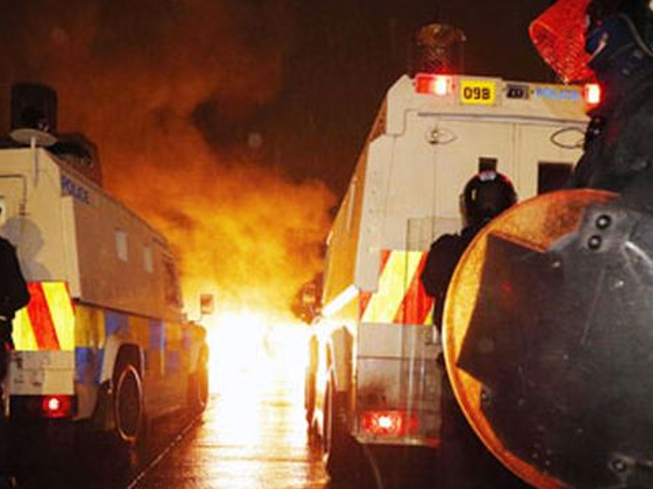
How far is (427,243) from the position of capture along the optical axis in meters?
4.58

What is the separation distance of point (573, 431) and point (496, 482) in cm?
257

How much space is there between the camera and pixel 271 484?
5.44 meters

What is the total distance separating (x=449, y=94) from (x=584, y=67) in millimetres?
2138

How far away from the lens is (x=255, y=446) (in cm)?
746

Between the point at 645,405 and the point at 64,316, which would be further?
the point at 64,316

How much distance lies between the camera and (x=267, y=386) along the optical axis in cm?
1919

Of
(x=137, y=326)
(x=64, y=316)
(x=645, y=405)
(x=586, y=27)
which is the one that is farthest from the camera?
(x=137, y=326)

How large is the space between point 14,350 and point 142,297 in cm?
227

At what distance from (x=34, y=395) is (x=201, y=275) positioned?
15090 millimetres

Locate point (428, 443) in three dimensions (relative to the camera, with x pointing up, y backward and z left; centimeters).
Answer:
(-111, -430, -56)

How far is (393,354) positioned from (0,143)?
4.51 m

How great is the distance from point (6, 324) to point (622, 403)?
4129 millimetres

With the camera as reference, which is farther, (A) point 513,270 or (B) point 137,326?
(B) point 137,326

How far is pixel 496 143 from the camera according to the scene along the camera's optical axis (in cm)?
475

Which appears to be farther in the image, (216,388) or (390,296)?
(216,388)

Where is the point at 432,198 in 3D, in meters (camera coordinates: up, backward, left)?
(0.26, -4.64, -0.61)

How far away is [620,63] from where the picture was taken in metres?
2.03

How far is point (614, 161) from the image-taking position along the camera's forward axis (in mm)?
1803

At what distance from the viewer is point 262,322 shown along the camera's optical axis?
2120 cm

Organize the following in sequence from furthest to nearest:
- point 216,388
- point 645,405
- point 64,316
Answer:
point 216,388 → point 64,316 → point 645,405

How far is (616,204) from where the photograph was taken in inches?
65.9

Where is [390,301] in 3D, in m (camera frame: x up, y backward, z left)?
(-0.33, -4.42, -0.35)
